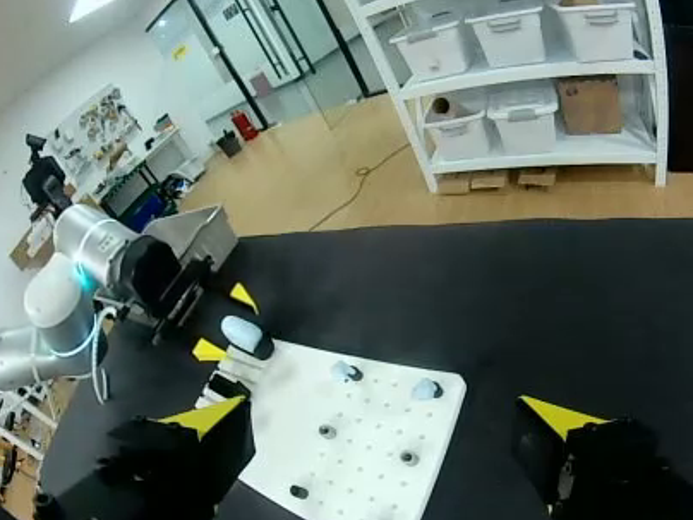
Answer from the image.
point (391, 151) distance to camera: 232 cm
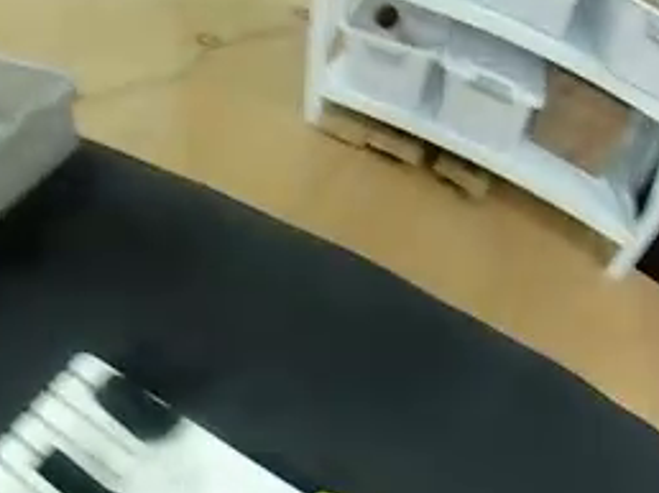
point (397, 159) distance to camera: 171 cm
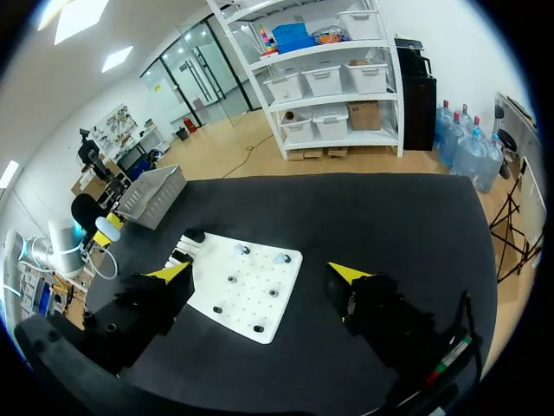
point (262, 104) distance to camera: 140 cm
